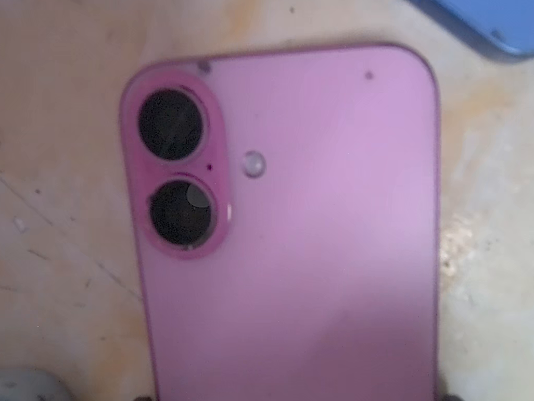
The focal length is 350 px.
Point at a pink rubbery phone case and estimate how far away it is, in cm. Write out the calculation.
Location: (293, 314)
Opposite edges: (143, 290), (436, 290)
Apparent span = 436 - 143 = 293 px
True span ≈ 7.0 cm
Distance = focal length · true span / apparent span = 350 · 7.0 / 293 = 8.4 cm
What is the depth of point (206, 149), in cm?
7.7
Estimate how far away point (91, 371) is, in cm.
9.6
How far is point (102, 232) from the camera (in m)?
0.090
